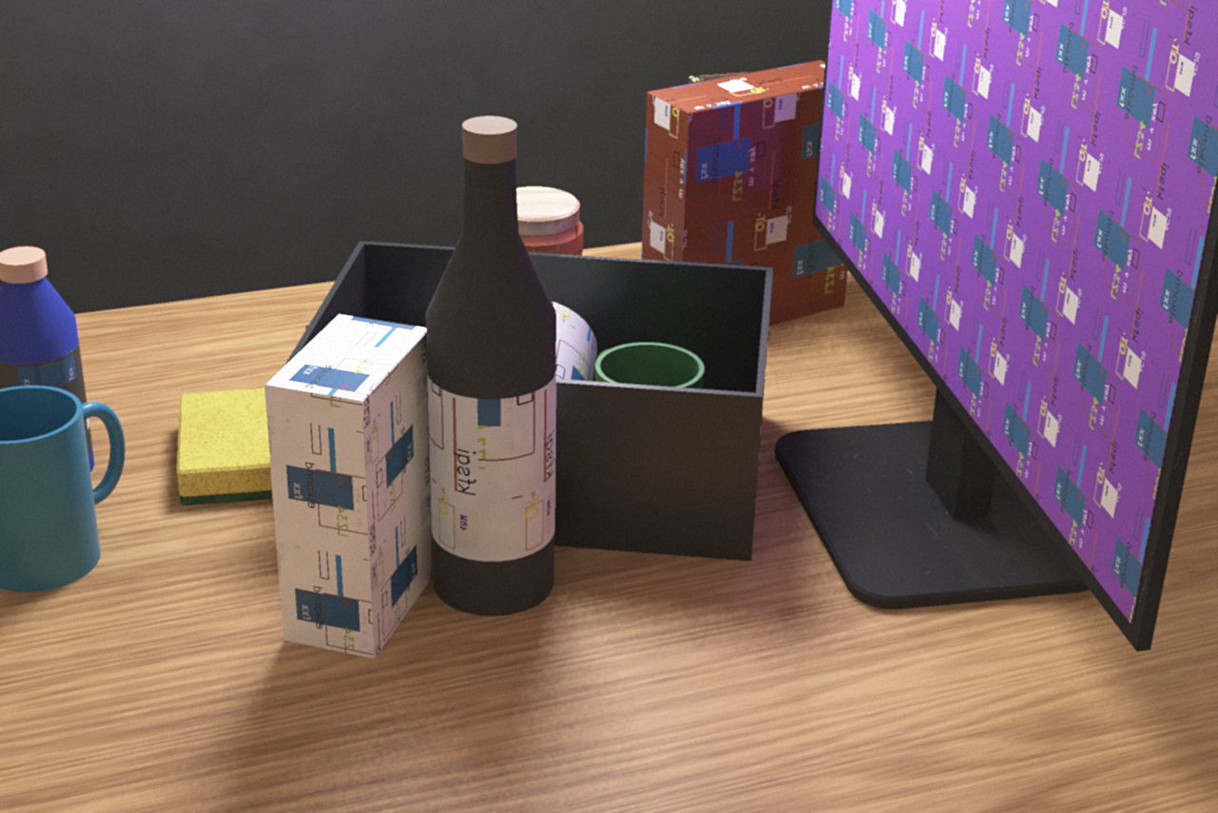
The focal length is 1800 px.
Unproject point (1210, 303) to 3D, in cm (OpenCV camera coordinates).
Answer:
(27.8, -4.8, 83.0)

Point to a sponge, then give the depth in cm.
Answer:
(223,447), 122.0 cm

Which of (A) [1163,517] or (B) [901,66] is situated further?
(B) [901,66]

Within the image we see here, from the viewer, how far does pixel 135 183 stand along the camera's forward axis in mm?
1737

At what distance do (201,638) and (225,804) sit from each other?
0.154 meters

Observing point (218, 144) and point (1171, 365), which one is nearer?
point (1171, 365)

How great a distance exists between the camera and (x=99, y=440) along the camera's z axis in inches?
50.44

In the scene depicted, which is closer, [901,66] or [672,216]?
[901,66]

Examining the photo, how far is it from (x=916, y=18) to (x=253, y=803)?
0.642 metres

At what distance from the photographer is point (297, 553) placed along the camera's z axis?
1.038 m

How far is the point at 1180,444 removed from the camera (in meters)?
0.865

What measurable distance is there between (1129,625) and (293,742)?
45.2 centimetres

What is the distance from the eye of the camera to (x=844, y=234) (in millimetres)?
1346

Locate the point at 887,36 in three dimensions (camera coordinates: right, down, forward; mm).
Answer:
(190, -252, 1224)

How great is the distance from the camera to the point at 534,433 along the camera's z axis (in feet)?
3.447

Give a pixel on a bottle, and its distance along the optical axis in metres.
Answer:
(492, 397), 1.028 metres

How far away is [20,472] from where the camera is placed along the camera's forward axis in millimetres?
1071

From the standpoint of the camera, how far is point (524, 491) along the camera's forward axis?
3.492 ft
